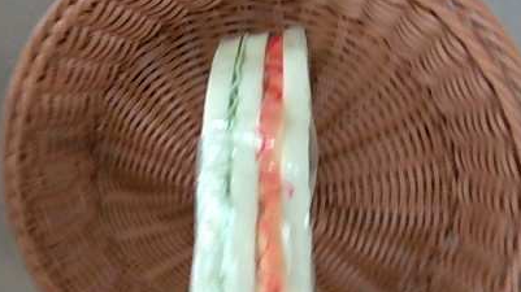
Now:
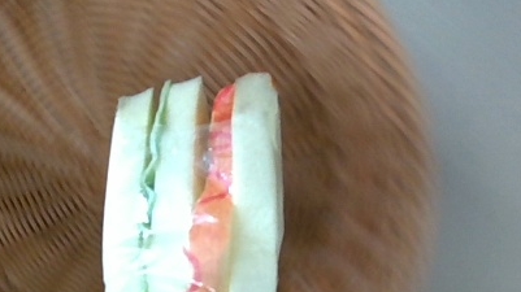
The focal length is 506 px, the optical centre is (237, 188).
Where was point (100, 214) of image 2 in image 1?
hidden
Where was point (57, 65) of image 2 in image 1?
[203, 98]
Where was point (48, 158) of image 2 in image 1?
[189, 179]
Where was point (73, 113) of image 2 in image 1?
hidden
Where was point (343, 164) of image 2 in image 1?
[466, 193]
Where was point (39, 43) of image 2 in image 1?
[188, 79]
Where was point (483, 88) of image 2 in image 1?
out of view
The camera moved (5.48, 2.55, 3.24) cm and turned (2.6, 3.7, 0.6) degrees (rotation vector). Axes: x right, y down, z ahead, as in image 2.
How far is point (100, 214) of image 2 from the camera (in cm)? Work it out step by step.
Match in image 1: hidden, so can't triangulate
Depth by eye ≈ 28.9 cm
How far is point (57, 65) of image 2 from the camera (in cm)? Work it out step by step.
Match in image 1: (203, 98)
Lens distortion: small
Without the rotation = (203, 98) rotated by (-2.6, -3.7, -0.6) degrees = (170, 122)
Shift in x = 170 - 57 = 113 px
Pixels from centre = 170 - 237 = -67 px
Depth = (focal length * move right - pixels from centre * move ahead) / shift = (506 * 5.48 - (-67) * 3.24) / 113 = (2772.88 - (-217.08)) / 113 = 2989.96 / 113 = 26.5 cm
